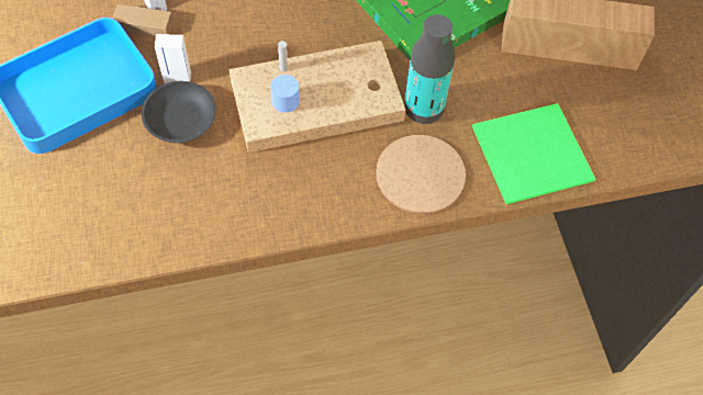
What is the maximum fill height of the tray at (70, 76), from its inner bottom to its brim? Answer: about 2.3 cm
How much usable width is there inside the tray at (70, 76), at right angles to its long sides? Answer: about 11.3 cm
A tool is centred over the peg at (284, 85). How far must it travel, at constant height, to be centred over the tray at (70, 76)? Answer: about 24.6 cm
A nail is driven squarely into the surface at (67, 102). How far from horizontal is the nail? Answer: about 90°
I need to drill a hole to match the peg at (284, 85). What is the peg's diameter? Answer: about 3.1 cm
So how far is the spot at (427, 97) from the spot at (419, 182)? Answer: about 9.5 cm
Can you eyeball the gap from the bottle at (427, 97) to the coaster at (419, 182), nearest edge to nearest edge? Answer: about 1.8 cm
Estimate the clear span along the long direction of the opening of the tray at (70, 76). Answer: about 15.7 cm
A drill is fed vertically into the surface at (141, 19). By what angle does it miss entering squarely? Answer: about 2°
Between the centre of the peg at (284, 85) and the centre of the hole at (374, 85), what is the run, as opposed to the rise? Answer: about 10.4 cm
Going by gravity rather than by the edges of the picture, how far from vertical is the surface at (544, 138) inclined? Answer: about 90°
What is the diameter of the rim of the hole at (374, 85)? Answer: about 1.6 cm
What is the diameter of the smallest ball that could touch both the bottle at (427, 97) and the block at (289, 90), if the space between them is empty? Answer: about 0.5 cm
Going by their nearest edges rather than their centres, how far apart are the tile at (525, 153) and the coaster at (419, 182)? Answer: about 2.8 cm
